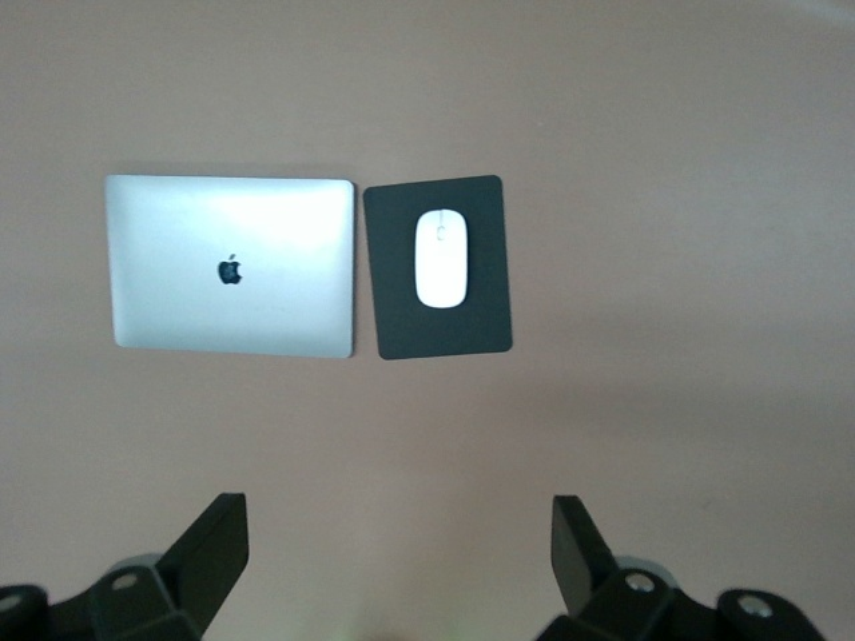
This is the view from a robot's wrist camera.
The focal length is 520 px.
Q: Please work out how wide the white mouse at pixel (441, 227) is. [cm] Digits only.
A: 5.9
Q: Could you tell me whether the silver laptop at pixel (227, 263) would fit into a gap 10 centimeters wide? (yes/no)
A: No.
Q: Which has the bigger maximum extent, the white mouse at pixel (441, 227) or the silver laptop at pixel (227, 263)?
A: silver laptop
